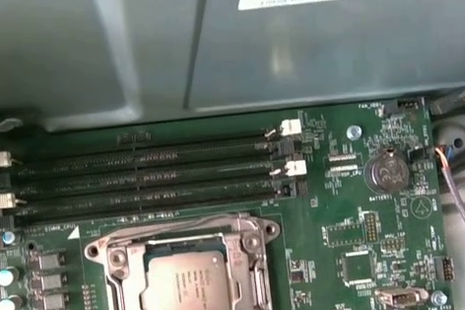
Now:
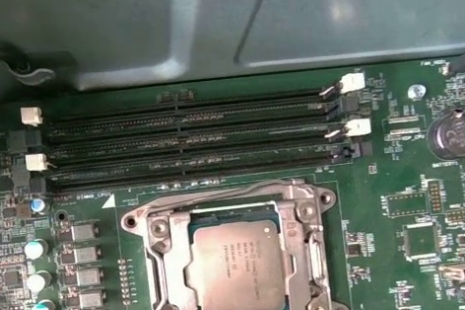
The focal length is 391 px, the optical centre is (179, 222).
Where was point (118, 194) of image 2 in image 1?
[82, 226]
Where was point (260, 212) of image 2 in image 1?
[209, 243]
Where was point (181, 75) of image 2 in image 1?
[138, 119]
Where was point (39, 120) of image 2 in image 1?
[8, 163]
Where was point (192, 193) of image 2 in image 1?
[149, 226]
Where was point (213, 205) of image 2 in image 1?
[167, 237]
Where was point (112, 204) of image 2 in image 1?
[77, 235]
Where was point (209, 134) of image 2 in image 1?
[164, 172]
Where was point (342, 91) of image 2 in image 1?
[282, 134]
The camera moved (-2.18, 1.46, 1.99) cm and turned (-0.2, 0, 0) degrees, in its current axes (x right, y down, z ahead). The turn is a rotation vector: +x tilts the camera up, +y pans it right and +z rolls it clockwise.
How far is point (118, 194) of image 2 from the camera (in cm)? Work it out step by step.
Match in image 1: (82, 226)
Lens distortion: small
Corrected for the turn = (82, 226) rotated by (0.2, 0, 0) degrees = (82, 225)
Shift in x = 82 - 118 = -36 px
Pixels from centre = 82 - 179 = -97 px
Depth = (focal length * move right - pixels from centre * move ahead) / shift = (391 * (-2.18) - (-97) * 1.99) / (-36) = (-852.38 - (-193.03)) / (-36) = -659.35 / (-36) = 18.3 cm
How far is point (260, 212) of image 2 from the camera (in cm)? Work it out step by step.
Match in image 1: (209, 243)
Lens distortion: small
Corrected for the turn = (209, 243) rotated by (0.2, 0, 0) degrees = (209, 242)
Shift in x = 209 - 260 = -51 px
Pixels from centre = 209 - 179 = 30 px
Depth = (focal length * move right - pixels from centre * move ahead) / shift = (391 * (-2.18) - 30 * 1.99) / (-51) = (-852.38 - 59.7) / (-51) = -912.08 / (-51) = 17.9 cm
